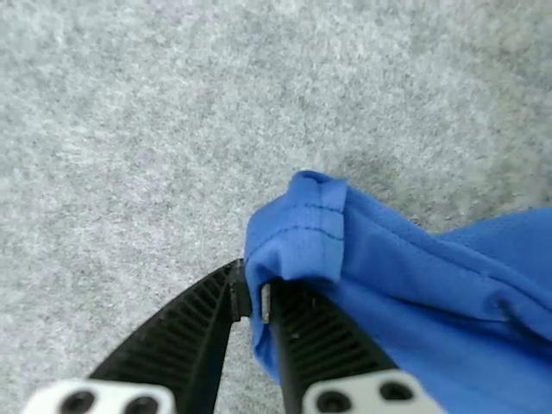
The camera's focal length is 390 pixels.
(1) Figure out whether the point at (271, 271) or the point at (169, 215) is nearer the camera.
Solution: The point at (271, 271)
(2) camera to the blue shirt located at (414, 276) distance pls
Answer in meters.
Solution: 0.125 m
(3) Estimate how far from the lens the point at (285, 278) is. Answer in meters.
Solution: 0.112 m
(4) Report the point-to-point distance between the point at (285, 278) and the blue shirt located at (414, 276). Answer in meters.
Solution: 0.044 m
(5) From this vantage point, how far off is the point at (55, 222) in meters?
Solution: 0.150 m
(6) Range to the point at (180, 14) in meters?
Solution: 0.131 m
